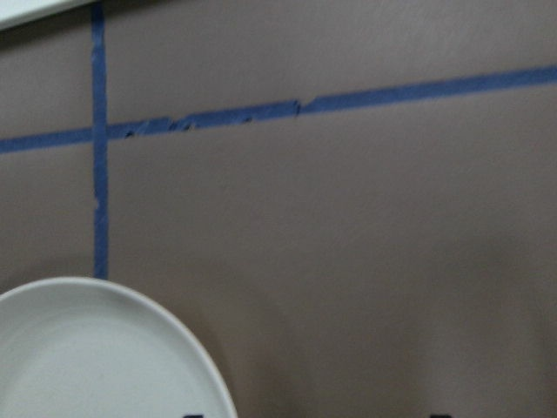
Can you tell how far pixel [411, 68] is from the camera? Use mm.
Close to 229 millimeters.
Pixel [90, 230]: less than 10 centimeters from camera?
no
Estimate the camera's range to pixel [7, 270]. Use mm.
About 260 millimeters from the camera.
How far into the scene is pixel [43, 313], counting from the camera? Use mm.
Estimated at 246 millimeters.
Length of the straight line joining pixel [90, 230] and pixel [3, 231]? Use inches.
roughly 2.4 inches
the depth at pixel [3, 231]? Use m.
0.262 meters, roughly.
